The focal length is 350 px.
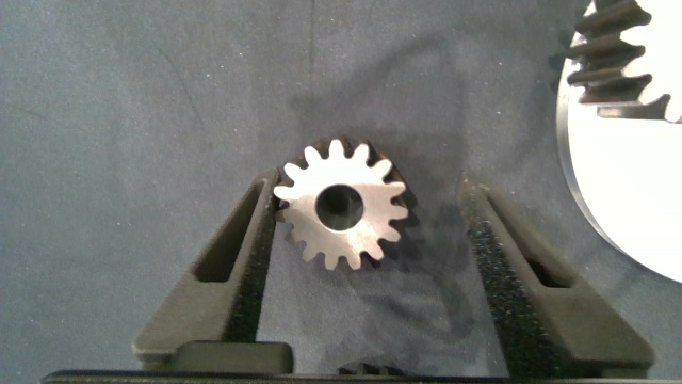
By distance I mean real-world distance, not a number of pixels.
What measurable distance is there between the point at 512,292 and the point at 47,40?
17.8cm

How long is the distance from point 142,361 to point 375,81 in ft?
0.348

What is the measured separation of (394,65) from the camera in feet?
0.404

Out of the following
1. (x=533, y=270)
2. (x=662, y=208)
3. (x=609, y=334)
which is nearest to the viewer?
(x=609, y=334)

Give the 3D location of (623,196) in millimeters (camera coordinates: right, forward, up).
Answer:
(97, 117, -2)

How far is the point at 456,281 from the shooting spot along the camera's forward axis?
0.139 meters

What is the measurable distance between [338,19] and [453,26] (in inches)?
1.58

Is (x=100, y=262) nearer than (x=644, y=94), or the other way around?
(x=644, y=94)

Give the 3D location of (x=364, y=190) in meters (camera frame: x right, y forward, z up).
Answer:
(0.008, 0.111, 0.000)

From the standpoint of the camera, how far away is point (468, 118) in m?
0.126

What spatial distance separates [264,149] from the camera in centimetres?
13.3

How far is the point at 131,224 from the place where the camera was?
14.3 cm

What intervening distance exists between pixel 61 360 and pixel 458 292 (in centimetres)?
18.4

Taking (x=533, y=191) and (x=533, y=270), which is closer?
(x=533, y=270)

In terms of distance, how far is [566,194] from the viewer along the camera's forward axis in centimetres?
12.9

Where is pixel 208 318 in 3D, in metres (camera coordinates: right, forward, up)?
(-0.026, 0.068, -0.025)

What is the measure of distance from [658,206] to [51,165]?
0.749 ft

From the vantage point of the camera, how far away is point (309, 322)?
0.148 meters

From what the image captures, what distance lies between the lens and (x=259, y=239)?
92 mm

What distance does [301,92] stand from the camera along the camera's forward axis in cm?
12.7

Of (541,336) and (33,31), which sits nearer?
(541,336)

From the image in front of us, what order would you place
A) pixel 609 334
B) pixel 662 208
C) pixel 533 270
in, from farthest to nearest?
pixel 662 208, pixel 533 270, pixel 609 334

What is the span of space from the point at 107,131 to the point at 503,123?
0.152 meters
